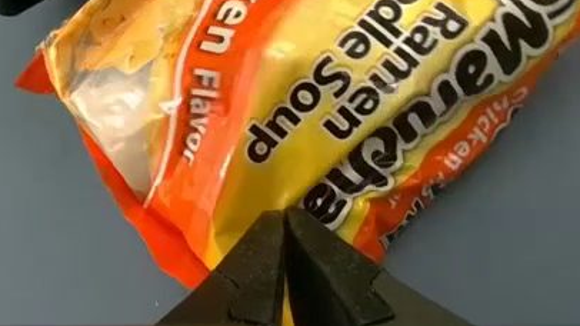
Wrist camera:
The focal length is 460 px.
Question: How much more distant from the viewpoint is the surface at [372, 157] than the surface at [303, 320]? [centimeters]
Answer: roughly 2.3 centimetres

Question: Compared with the surface at [290, 322], is the surface at [47, 142] closer to the camera? Answer yes or no.
Answer: no

Question: I want to know how far the surface at [529, 210] is from the surface at [47, 142]. [centimeters]
Answer: roughly 12.3 centimetres

Question: Given 23 centimetres, is the surface at [40, 286] nearer the camera than that? Answer yes or no.
Answer: yes

Question: How far into the scene is the surface at [529, 210], counting from the camera? [centimeters]
Answer: roughly 10.5 centimetres

